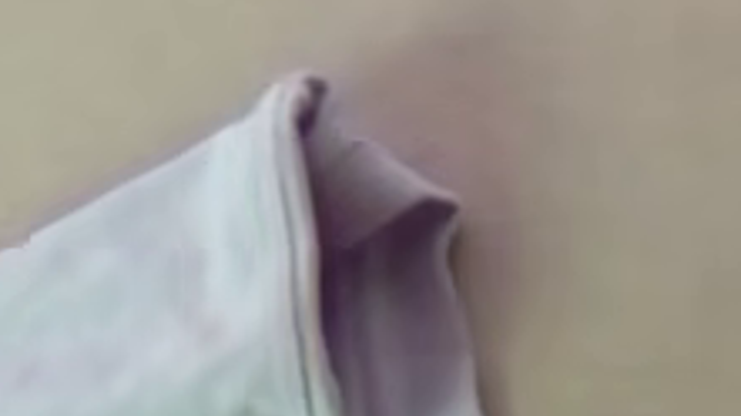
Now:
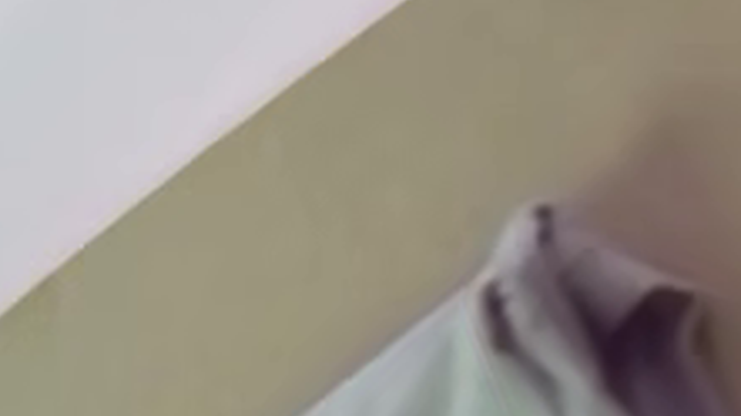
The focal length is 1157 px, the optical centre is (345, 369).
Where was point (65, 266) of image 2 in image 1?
out of view
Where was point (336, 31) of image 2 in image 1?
out of view
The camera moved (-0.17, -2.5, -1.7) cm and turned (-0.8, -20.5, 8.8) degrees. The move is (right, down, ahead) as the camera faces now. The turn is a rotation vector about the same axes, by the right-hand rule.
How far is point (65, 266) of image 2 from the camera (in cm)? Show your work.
Same point in image 1: out of view, so can't triangulate
Depth by eye ≈ 51.6 cm
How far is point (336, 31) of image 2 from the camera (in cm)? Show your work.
Same point in image 1: out of view, so can't triangulate
Depth by eye ≈ 43.6 cm
